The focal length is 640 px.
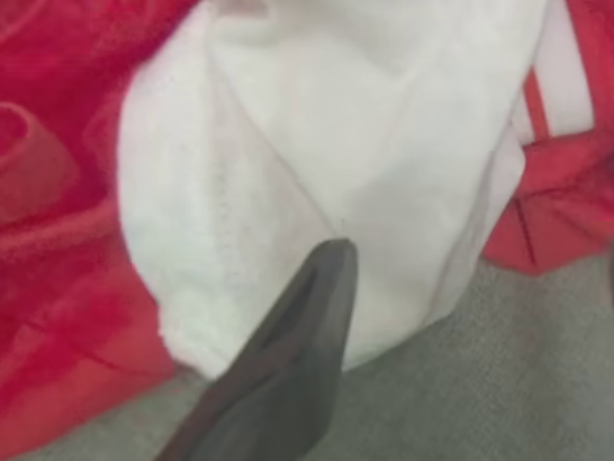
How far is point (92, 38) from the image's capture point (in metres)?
0.14

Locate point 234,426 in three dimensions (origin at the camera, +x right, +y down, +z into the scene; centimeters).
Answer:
(-0.7, 2.1, 7.5)

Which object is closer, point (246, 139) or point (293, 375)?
point (293, 375)

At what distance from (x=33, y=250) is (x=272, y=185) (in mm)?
47

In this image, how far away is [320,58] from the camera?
122 millimetres

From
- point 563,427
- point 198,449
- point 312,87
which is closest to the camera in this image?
point 198,449

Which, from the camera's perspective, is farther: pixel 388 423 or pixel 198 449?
pixel 388 423

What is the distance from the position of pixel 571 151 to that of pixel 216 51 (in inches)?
3.17

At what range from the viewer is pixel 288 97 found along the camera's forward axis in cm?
12.7

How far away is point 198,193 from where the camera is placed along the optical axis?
133 millimetres

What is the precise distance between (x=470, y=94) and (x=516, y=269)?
6.6 centimetres

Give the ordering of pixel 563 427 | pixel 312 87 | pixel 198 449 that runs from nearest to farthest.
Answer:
pixel 198 449 → pixel 312 87 → pixel 563 427

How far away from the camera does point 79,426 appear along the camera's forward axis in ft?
0.51

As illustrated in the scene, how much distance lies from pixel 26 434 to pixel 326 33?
100 mm

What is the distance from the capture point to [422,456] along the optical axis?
15.1 centimetres

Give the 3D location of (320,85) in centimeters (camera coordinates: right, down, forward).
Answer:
(0.2, -2.7, 12.3)

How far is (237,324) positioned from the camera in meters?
0.14

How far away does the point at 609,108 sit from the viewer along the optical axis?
5.36 inches

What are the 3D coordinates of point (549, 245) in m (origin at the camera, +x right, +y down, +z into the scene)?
(0.061, 0.004, 0.157)

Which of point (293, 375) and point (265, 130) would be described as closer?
point (293, 375)

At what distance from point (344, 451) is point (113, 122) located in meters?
0.09

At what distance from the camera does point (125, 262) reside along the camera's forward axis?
14.7cm

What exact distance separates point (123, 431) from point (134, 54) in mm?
80
